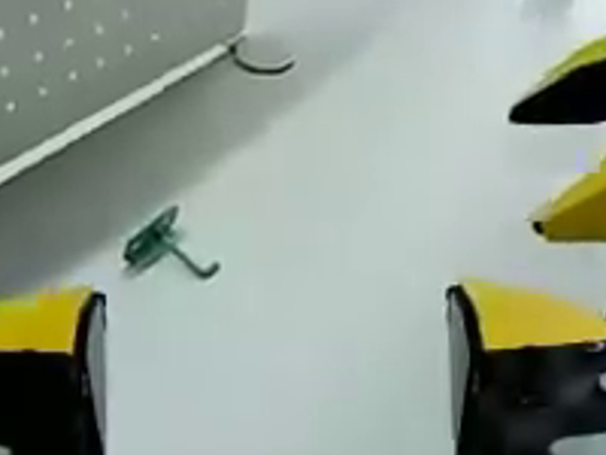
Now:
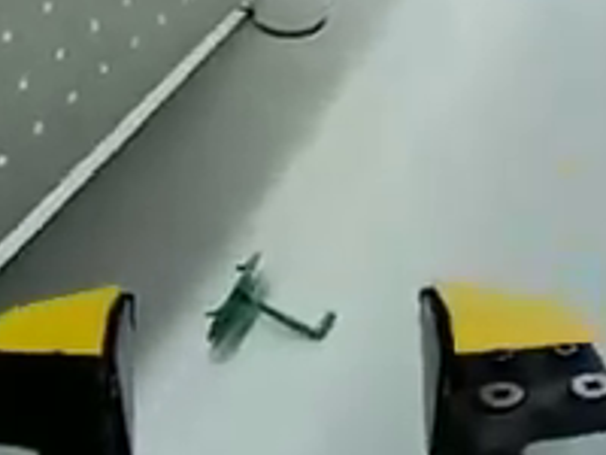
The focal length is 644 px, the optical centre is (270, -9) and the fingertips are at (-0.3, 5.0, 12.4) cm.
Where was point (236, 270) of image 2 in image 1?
[156, 215]
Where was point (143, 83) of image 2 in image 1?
[122, 86]
